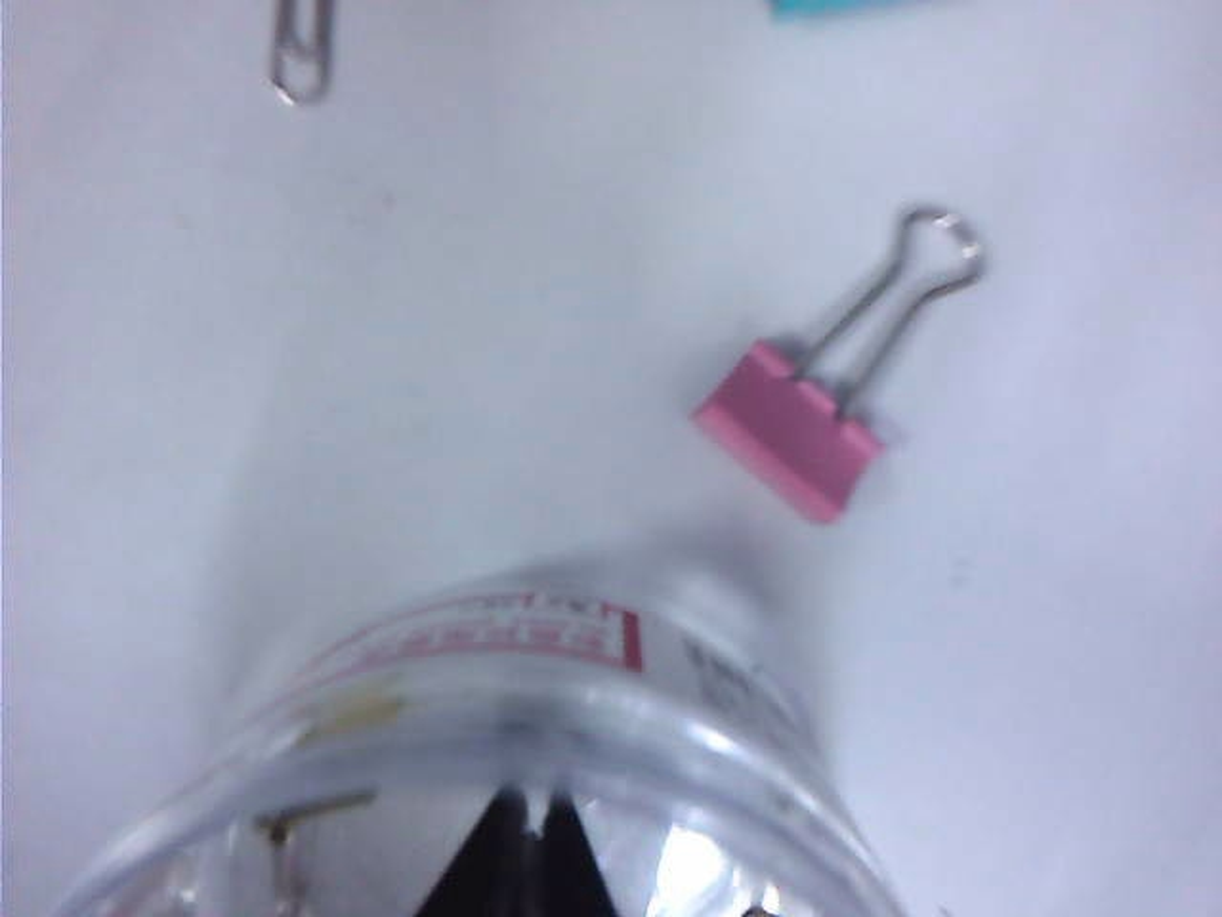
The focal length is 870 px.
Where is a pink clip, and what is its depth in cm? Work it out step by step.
Position in the image: (774, 419)
Edges: (757, 474), (967, 229)
Apparent span = √((967 − 757)² + (474 − 229)²) = 323 px
Actual span ≈ 4.9 cm
Distance from the camera = focal length × actual span ÷ apparent span = 870 × 4.9 ÷ 323 = 13.2 cm
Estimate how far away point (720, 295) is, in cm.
13.3
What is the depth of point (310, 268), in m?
0.132
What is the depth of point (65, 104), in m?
0.129
